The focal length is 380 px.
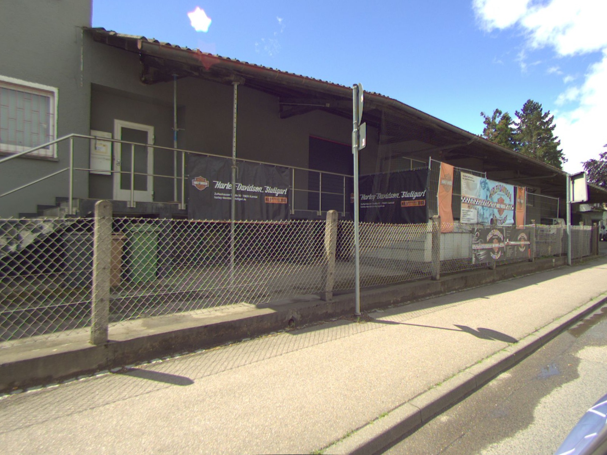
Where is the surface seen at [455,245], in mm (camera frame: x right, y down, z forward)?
(4200, 472, 10448)

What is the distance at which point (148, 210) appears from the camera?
724cm

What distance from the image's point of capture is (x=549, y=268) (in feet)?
40.3

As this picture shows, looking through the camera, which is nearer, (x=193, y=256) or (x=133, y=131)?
(x=193, y=256)

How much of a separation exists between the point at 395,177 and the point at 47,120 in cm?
813

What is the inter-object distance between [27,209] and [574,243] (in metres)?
16.7

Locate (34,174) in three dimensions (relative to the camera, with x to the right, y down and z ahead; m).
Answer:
(-5.30, -1.01, 7.34)

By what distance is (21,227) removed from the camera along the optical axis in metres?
5.88

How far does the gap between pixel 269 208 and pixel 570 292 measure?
22.1ft

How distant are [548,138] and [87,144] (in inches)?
2812

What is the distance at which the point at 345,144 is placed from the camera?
13942mm

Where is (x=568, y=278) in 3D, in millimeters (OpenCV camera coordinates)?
(7110, 1309, 10215)

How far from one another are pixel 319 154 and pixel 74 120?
7.52 meters

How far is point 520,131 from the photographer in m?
63.3

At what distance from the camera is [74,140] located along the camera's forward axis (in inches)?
307

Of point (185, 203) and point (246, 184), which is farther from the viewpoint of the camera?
point (246, 184)

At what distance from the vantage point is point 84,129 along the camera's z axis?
7905mm

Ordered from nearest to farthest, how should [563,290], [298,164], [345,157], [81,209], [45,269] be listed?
[45,269] < [81,209] < [563,290] < [298,164] < [345,157]

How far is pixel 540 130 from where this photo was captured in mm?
60189

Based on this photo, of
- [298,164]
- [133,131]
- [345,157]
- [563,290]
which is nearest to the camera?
[563,290]

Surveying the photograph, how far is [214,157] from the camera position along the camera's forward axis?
8.14m

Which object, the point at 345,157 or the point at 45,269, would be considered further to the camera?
the point at 345,157

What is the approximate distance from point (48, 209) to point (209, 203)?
2.95 meters
